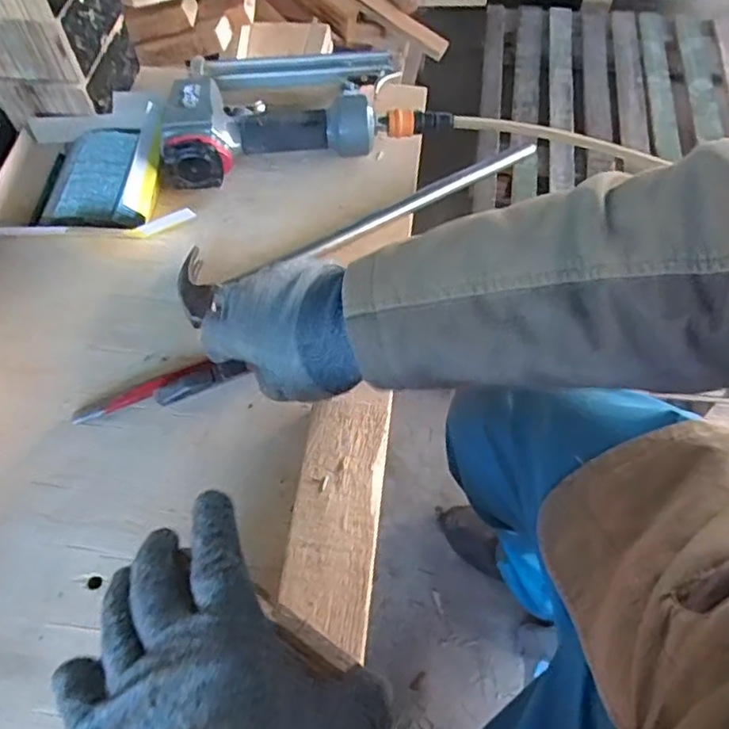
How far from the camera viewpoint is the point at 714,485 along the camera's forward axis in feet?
1.56

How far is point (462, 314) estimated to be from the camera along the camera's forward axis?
34.9cm

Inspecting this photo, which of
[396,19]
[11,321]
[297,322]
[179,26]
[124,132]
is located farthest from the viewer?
[396,19]

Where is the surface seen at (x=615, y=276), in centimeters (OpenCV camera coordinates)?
(12.5, -4.4, 31.2)

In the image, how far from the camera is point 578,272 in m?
0.33

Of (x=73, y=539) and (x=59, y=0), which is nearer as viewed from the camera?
(x=73, y=539)

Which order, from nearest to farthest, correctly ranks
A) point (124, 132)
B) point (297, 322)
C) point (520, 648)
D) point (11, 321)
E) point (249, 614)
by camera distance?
point (249, 614) → point (297, 322) → point (11, 321) → point (124, 132) → point (520, 648)

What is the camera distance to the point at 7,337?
1.708 feet

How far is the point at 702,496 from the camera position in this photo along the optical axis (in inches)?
18.59

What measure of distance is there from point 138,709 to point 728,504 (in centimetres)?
40.7

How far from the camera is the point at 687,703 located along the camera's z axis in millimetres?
316

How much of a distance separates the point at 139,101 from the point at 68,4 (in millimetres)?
93

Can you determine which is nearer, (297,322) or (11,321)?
(297,322)

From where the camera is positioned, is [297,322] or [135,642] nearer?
[135,642]

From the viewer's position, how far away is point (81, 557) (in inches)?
16.93

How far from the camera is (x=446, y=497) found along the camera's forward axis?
1049 mm

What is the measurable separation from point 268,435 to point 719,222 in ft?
1.06

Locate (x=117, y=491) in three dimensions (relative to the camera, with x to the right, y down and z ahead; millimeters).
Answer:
(-178, 92, 452)

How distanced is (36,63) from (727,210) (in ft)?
1.95

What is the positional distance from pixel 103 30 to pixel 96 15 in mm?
16

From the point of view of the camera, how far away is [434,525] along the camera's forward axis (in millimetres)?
1028

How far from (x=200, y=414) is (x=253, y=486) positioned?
7.3cm

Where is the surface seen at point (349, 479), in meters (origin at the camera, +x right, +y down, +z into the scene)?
(-0.011, 0.081, 0.437)
